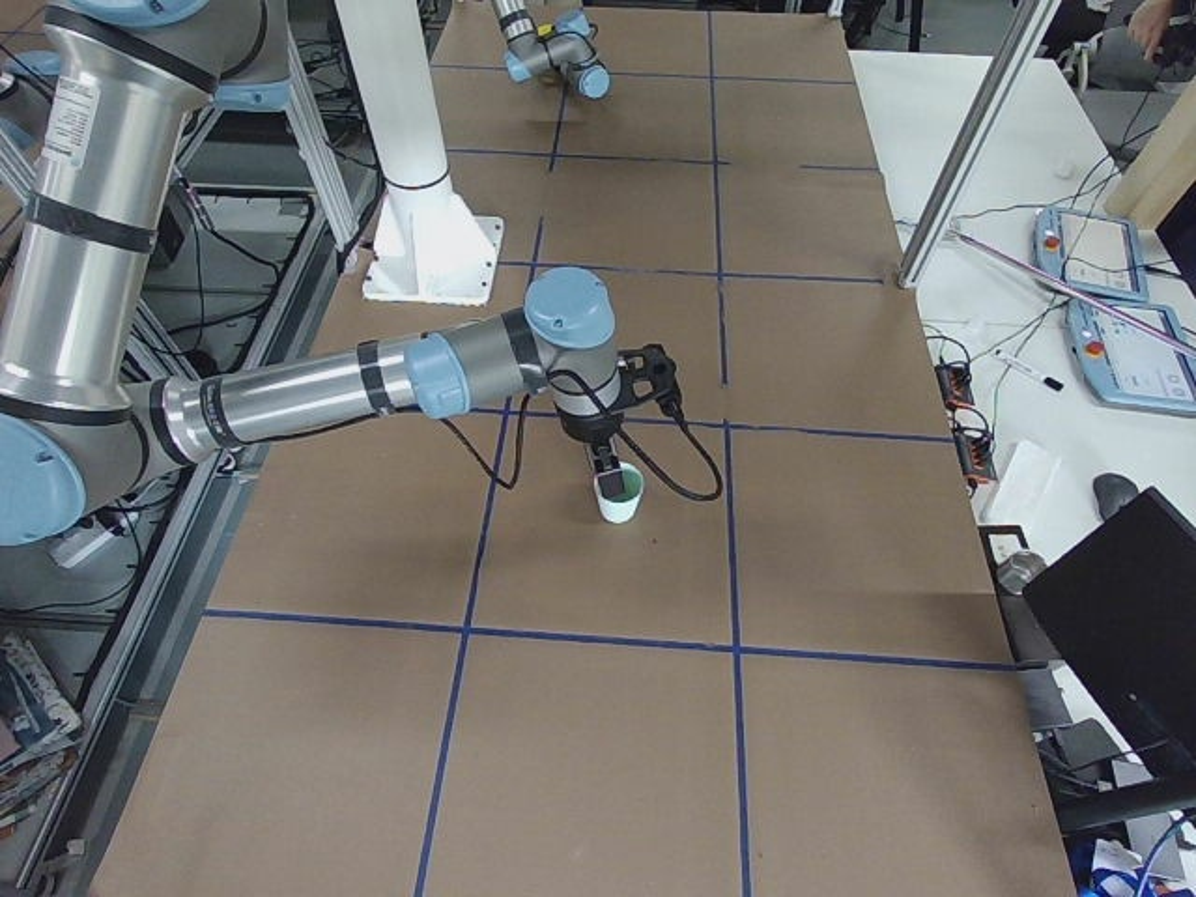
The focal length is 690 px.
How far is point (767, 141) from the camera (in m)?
1.765
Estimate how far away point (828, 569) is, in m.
1.082
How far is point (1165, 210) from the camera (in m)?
1.675
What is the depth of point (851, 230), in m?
1.556
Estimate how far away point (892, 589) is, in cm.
106.1
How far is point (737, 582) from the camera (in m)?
1.066
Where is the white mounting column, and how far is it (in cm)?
(425, 243), 136.0 cm
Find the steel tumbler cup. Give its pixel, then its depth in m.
(1017, 570), 1.088 m
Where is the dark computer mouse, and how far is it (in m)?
(1110, 490), 1.254 m
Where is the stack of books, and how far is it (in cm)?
(40, 729), 152.0 cm
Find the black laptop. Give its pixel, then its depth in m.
(1122, 604), 0.825 m
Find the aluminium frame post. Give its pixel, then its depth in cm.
(982, 139), 114.9 cm
